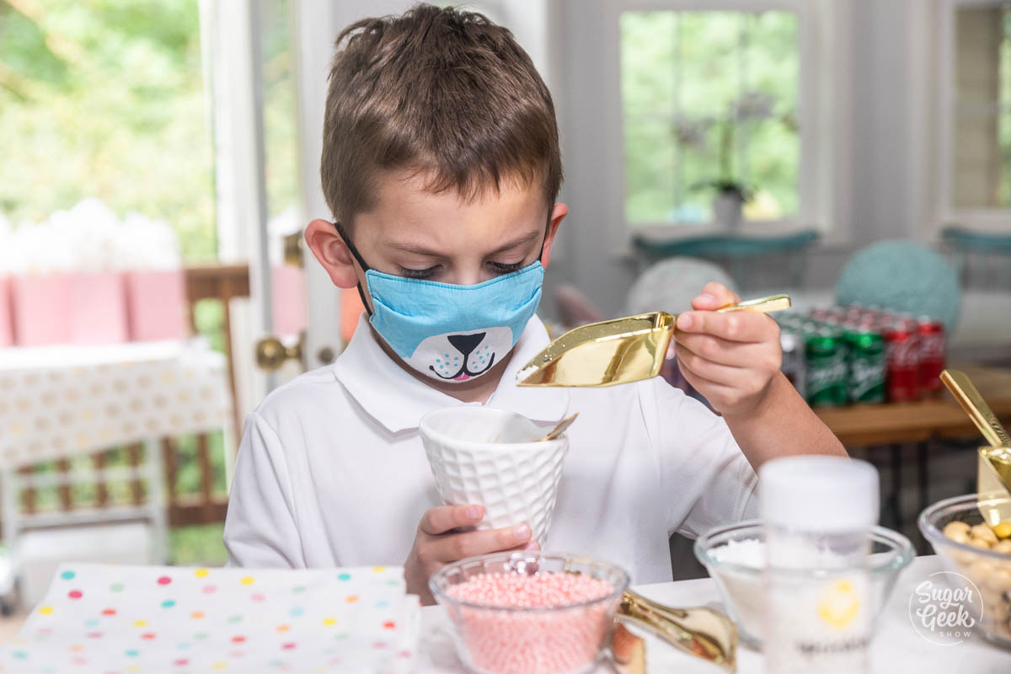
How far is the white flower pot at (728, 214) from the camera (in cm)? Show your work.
Edges: (728, 193), (728, 231)
Real size: about 16.7 cm
Size in pixels = 231 - 193 = 38 px
Focal length: about 950 px
Distance = focal length * real size / size in pixels = 950 * 16.7 / 38 = 417.5 cm
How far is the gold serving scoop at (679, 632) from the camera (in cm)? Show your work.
Edges: (622, 595), (737, 649)
Real size: about 7.2 cm
Size in pixels = sqrt((737 - 622)^2 + (649 - 595)^2) = 127 px
Distance = focal length * real size / size in pixels = 950 * 7.2 / 127 = 53.9 cm
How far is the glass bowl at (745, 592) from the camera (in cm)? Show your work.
Edges: (716, 581), (916, 553)
Real size: about 11.4 cm
Size in pixels = sqrt((916 - 716)^2 + (581 - 553)^2) = 202 px
Distance = focal length * real size / size in pixels = 950 * 11.4 / 202 = 53.6 cm
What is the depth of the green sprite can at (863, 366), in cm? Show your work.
Edges: (865, 329), (868, 403)
Real size: about 15.2 cm
Size in pixels = sqrt((868 - 865)^2 + (403 - 329)^2) = 74 px
Distance = focal length * real size / size in pixels = 950 * 15.2 / 74 = 195.1 cm
